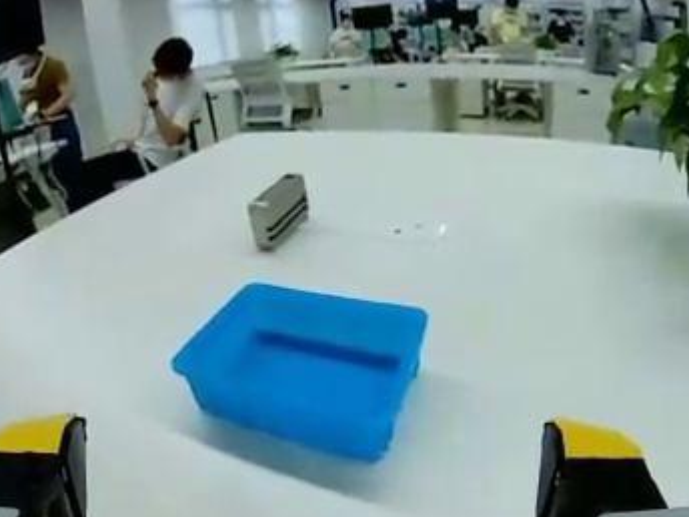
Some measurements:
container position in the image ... (301,365)
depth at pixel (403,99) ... 2.50 m.
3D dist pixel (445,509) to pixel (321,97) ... 2.80 m.
